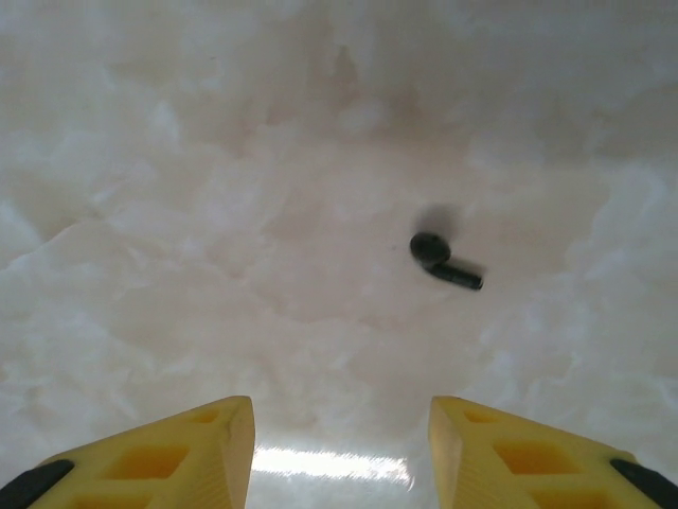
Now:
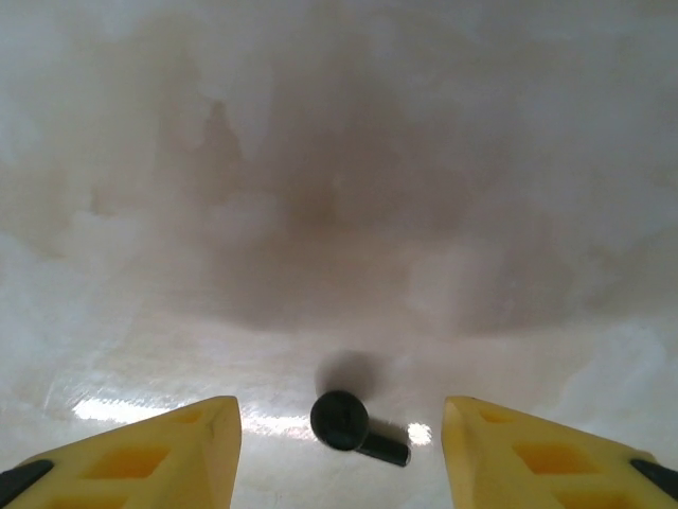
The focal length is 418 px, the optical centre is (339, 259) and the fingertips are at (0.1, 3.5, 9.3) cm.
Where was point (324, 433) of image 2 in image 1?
[416, 254]
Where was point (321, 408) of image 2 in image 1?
[416, 238]
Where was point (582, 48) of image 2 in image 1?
out of view
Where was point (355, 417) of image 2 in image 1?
[440, 241]
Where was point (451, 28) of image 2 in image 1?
out of view
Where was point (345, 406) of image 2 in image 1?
[434, 235]
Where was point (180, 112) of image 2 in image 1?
[321, 56]
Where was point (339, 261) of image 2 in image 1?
[422, 139]
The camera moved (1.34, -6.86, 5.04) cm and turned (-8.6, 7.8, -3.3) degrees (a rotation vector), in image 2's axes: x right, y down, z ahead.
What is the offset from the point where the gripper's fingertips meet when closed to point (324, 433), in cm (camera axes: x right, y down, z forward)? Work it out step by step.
In image 1: (416, 254)
Lens distortion: small
With the camera's turn undone = (416, 254) rotated by (8.6, -7.8, 3.3) degrees = (361, 194)
Disparity in y = 194 − 433 = -239 px
Pixels from centre = 194 − 259 = -65 px
Depth = (focal length × move down − pixels from centre × move ahead) ÷ disparity = (418 × (-6.86) − (-65) × 5.04) ÷ (-239) = (-2867.48 − (-327.6)) ÷ (-239) = -2539.88 ÷ (-239) = 10.6 cm
Right of the camera = (x − centre x) × depth ÷ focal length = (324 − 339) × 10.6 ÷ 418 = -0.4 cm
Down from the camera = (y − centre y) × depth ÷ focal length = (433 − 259) × 10.6 ÷ 418 = 4.4 cm
From the fingertips = (right, down, depth) − fingertips = (-0.4, 4.4, 10.6) − (0.1, 3.5, 9.3) = (-0.5, 0.9, 1.3) cm
Is that point where the fingertips would close? maybe
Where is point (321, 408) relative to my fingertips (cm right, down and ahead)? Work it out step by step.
In image 1: (416, 238)
Lens distortion: small
With the camera's turn undone = (416, 238) rotated by (8.6, -7.8, 3.3) degrees = (362, 178)
Disparity in y = 178 − 408 = -230 px
Pixels from centre = 178 − 259 = -81 px
Depth = (focal length × move down − pixels from centre × move ahead) ÷ disparity = (418 × (-6.86) − (-81) × 5.04) ÷ (-230) = (-2867.48 − (-408.24)) ÷ (-230) = -2459.24 ÷ (-230) = 10.7 cm
Right of the camera = (x − centre x) × depth ÷ focal length = (321 − 339) × 10.7 ÷ 418 = -0.5 cm
Down from the camera = (y − centre y) × depth ÷ focal length = (408 − 259) × 10.7 ÷ 418 = 3.8 cm
From the fingertips = (right, down, depth) − fingertips = (-0.5, 3.8, 10.7) − (0.1, 3.5, 9.3) = (-0.6, 0.3, 1.4) cm
Is that point where the fingertips would close? maybe
